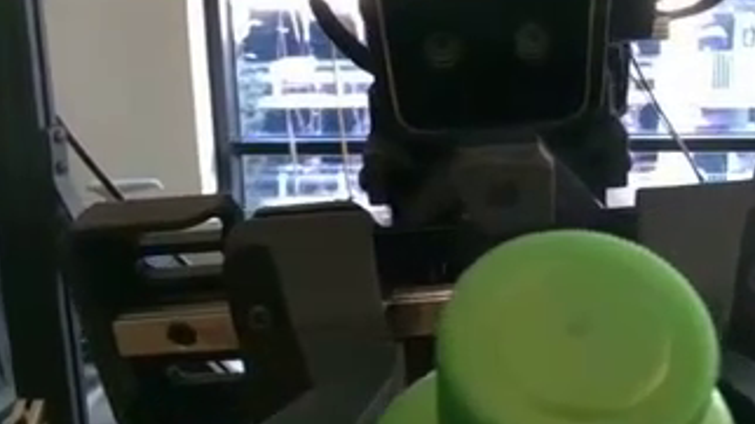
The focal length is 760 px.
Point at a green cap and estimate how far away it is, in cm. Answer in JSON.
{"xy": [575, 329], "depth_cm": 6.4}
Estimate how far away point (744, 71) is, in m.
3.395
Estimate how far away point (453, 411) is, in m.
0.063
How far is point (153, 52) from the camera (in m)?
3.075
